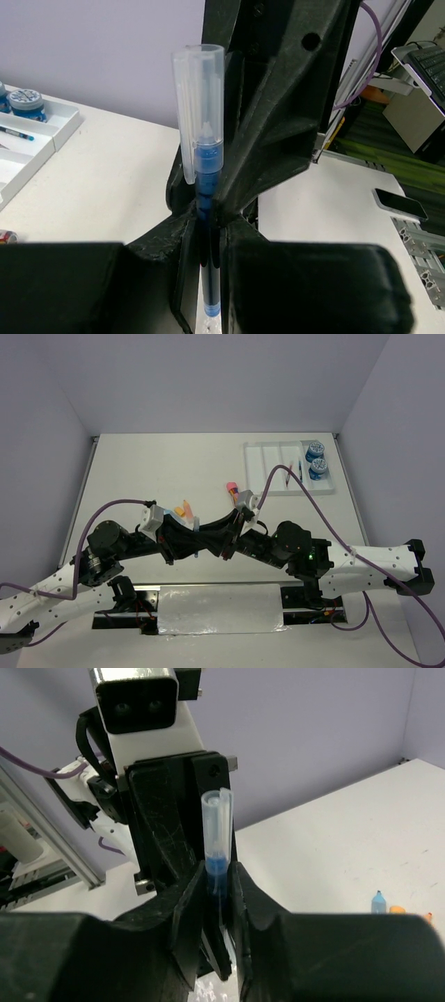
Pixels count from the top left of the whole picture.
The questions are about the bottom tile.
The distance separating the spot at (50, 828) and the light-blue marker near (378, 901) is roughly 28.0 inches.
Of the spot at (412, 759) and the light-blue marker near (378, 901), the camera is farther from the spot at (412, 759).
The z-distance from the camera to the spot at (432, 790) is 27.5 inches.
Ranking the spot at (421, 900) and the spot at (50, 828) by depth, the farther comes out as the spot at (50, 828).
The depth at the spot at (324, 717) is 28.0 inches.
Looking through the camera, the spot at (77, 871) is about 27.8 inches away.
The distance separating the spot at (432, 790) and the spot at (412, 759) is roughly 7.4 inches.
